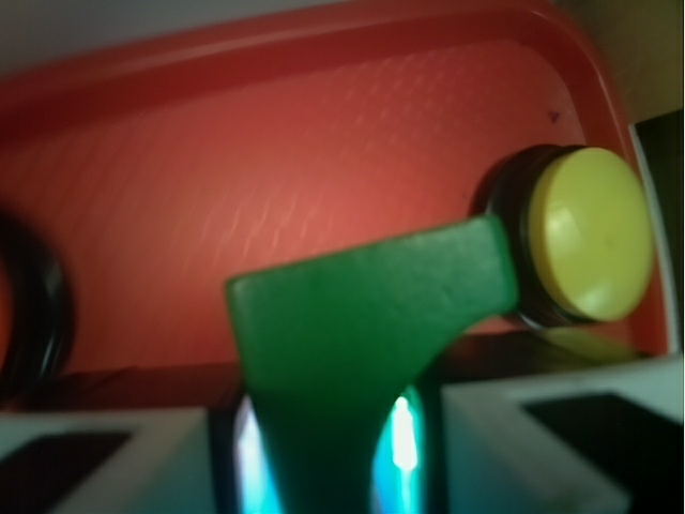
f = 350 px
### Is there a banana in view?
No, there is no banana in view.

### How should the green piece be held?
Grip it firmly by its flat sides

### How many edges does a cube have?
A cube has twelve edges.

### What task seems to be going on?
Handling a green block over a red tray

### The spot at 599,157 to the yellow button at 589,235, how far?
3.2 cm

